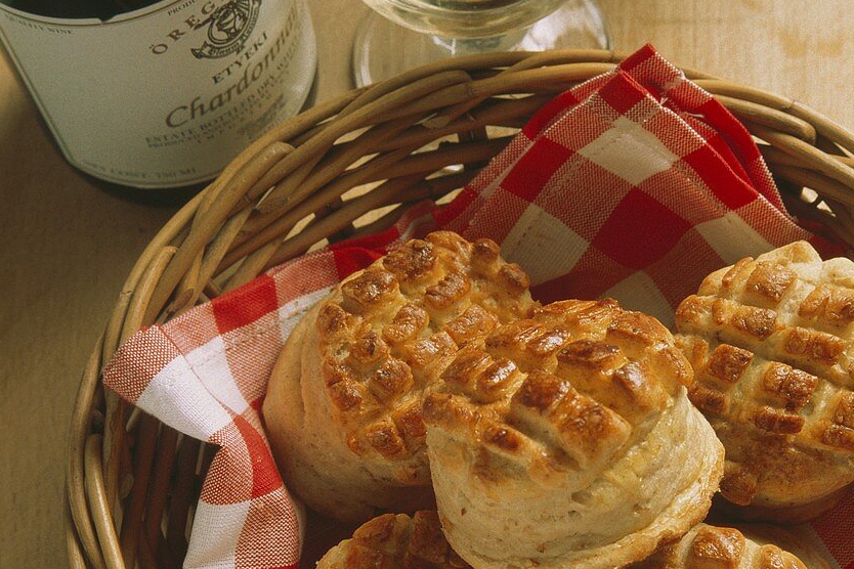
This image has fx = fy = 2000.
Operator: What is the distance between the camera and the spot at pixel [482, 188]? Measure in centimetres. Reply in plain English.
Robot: In camera coordinates, the spot at pixel [482, 188] has a depth of 52.1 centimetres.
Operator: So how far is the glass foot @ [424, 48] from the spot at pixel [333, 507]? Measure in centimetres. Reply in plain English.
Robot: In the real scene, the glass foot @ [424, 48] and the spot at pixel [333, 507] are separated by 16.9 centimetres, point to point.
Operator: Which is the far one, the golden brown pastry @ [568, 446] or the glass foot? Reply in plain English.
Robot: Given the golden brown pastry @ [568, 446] and the glass foot, the farther one from the lens is the glass foot.
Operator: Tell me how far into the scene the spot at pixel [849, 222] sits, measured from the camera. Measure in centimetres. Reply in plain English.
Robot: The spot at pixel [849, 222] lies at roughly 51.4 centimetres from the camera.
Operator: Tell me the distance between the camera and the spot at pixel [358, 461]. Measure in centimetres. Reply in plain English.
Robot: In camera coordinates, the spot at pixel [358, 461] has a depth of 48.0 centimetres.
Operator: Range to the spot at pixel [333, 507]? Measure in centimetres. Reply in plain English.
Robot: The distance between the camera and the spot at pixel [333, 507] comes out to 50.1 centimetres.
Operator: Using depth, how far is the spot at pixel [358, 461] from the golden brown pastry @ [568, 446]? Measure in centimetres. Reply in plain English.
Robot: In the real scene, the spot at pixel [358, 461] and the golden brown pastry @ [568, 446] are separated by 7.7 centimetres, point to point.
